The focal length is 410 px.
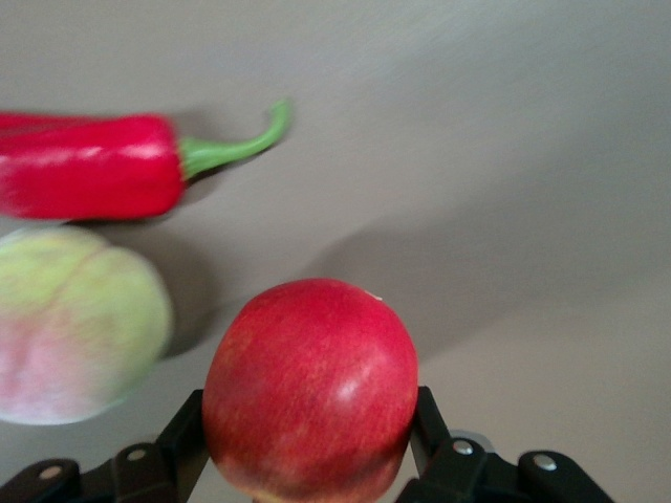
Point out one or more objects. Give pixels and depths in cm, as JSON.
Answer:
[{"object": "red fruit", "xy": [311, 386], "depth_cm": 11.4}]

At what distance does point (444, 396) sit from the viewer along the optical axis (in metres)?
0.229

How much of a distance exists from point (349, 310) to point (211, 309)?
102mm

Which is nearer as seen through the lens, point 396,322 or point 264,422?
point 264,422

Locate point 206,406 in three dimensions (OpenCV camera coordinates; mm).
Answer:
(-41, 48, 127)

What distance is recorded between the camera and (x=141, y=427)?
0.711ft

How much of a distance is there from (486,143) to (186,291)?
163mm

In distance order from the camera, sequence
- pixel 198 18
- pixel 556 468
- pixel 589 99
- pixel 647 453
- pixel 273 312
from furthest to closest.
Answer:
pixel 647 453, pixel 589 99, pixel 198 18, pixel 273 312, pixel 556 468

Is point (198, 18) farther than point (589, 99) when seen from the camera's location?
No

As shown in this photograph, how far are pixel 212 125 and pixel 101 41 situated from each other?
2.17 inches

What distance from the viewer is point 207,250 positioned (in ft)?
0.641

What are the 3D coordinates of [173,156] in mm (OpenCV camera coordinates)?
(-62, -36, 152)

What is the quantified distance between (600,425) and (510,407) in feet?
0.203

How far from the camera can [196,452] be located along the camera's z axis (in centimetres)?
13.1

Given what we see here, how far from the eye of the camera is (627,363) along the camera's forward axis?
235 mm

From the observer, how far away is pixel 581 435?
0.805ft

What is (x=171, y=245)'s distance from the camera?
0.192 metres

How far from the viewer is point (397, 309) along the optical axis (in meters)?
0.213
